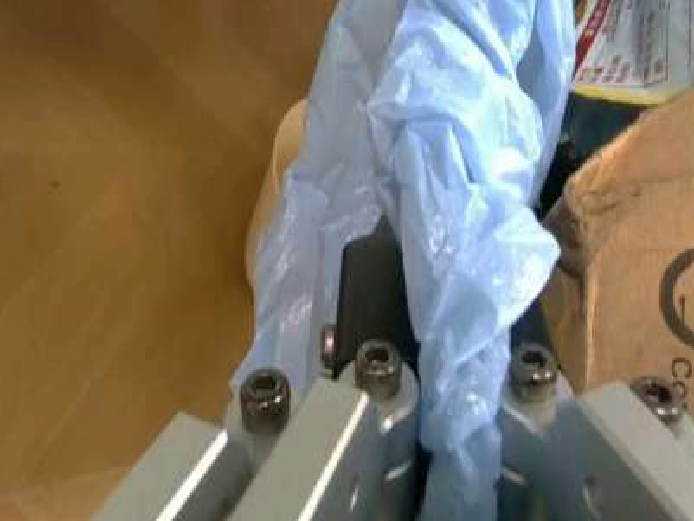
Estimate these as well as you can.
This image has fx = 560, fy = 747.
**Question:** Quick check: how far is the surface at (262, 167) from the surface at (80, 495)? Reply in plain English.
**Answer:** They're about 20.1 inches apart.

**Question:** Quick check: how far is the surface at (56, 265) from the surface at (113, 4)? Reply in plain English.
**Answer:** They're about 15.9 inches apart.

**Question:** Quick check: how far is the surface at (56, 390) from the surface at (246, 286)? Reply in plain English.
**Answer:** They're about 12.2 inches apart.

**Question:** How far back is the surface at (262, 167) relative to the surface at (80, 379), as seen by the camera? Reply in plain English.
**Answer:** Estimated 9.3 inches.

